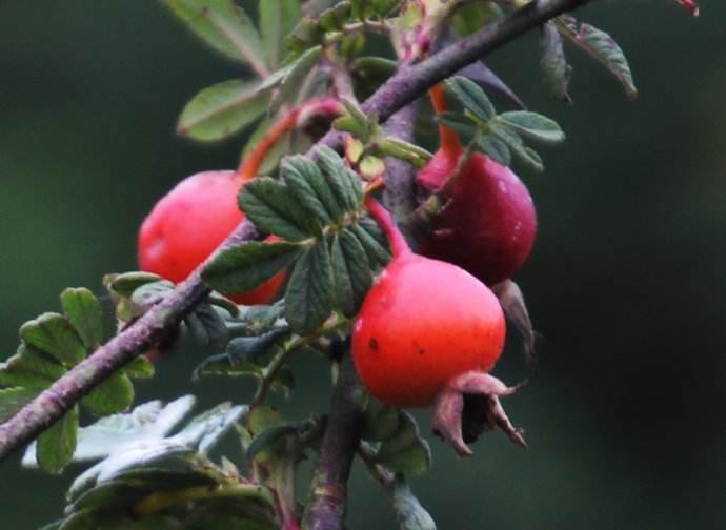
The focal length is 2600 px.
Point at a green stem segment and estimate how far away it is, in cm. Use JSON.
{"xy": [283, 129], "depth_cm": 27.0}
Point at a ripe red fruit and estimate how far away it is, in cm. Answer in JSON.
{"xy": [424, 326], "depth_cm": 23.2}
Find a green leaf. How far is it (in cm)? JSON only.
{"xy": [248, 265], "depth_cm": 23.3}
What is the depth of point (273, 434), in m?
0.246
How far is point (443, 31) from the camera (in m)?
0.261
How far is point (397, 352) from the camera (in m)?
0.230
